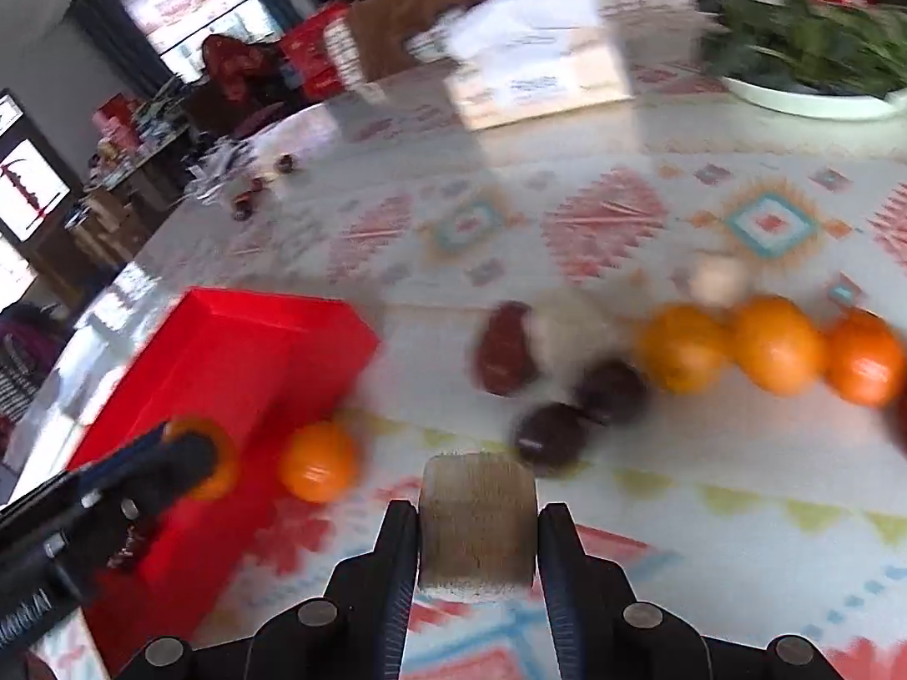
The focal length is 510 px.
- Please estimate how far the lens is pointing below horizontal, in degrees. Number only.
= 40
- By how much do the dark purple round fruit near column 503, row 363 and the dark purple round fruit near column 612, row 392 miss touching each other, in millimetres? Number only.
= 28
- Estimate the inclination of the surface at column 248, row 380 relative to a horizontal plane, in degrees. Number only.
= 1
